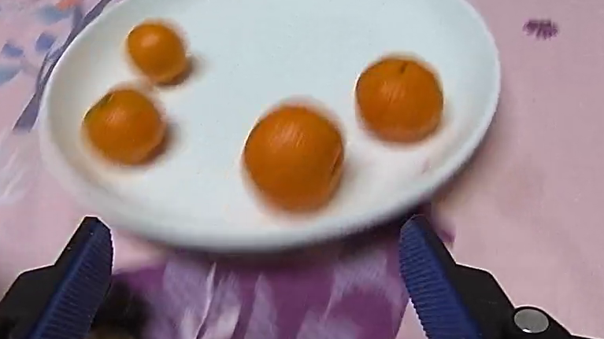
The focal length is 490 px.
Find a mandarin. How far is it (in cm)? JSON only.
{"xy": [125, 125], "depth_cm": 23.4}
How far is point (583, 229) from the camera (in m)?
0.175
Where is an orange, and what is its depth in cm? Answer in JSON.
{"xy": [291, 157], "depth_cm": 19.0}
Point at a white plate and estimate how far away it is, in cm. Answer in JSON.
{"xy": [291, 22], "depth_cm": 32.9}
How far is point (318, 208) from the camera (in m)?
0.205
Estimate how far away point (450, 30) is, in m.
0.272
